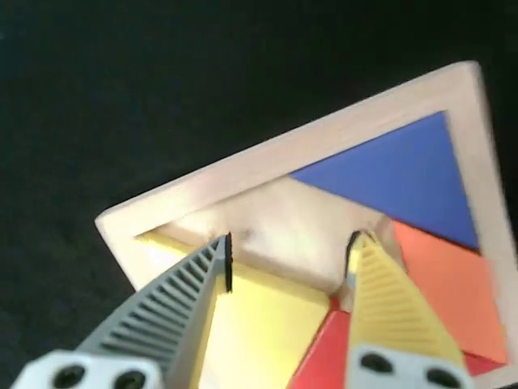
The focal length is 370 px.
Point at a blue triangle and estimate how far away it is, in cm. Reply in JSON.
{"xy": [405, 174], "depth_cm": 12.4}
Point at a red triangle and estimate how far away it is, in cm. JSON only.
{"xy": [320, 365], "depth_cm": 14.5}
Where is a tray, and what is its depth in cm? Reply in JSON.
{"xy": [283, 150], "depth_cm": 12.2}
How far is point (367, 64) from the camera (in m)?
0.114
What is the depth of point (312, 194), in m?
0.129
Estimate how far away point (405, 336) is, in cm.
8.3
